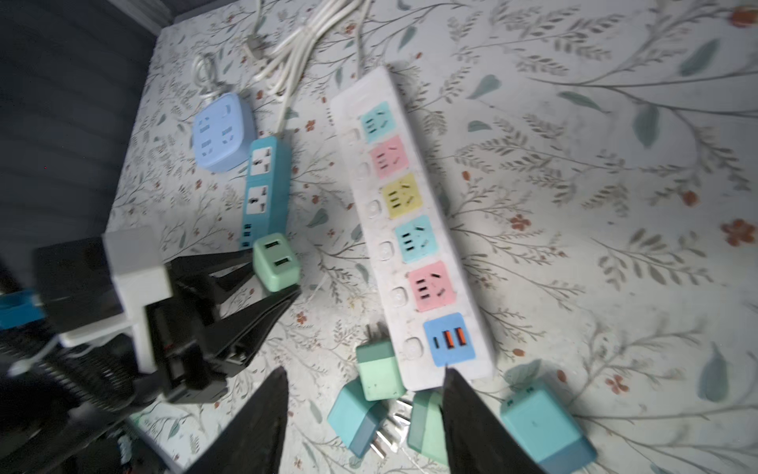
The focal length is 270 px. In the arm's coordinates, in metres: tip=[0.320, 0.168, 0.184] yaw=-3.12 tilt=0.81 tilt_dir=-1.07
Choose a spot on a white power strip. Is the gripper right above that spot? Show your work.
White power strip: pixel (435, 323)
Spot straight below the gripper: (437, 333)
Gap right in the picture ~ -0.001 m
Gap up in the picture ~ 0.008 m
Picture right, in the arm's axes = (cos(yaw), sin(yaw)) = (cos(-3.12), sin(-3.12)) = (-1.000, -0.022)
Picture up, in the arm's axes = (-sin(yaw), cos(yaw)) = (0.022, -1.000)
Move = gap right * picture right + gap up * picture up = -0.001 * (-1.000, -0.022) + 0.008 * (0.022, -1.000) = (0.001, -0.008) m
New position = tip + move = (0.320, 0.168) + (0.001, -0.008) = (0.321, 0.160) m
Length of the move = sqrt(0.001**2 + (-0.008)**2) = 0.008 m
Lined up (within 0.02 m)? 0.008 < 0.02, so yes
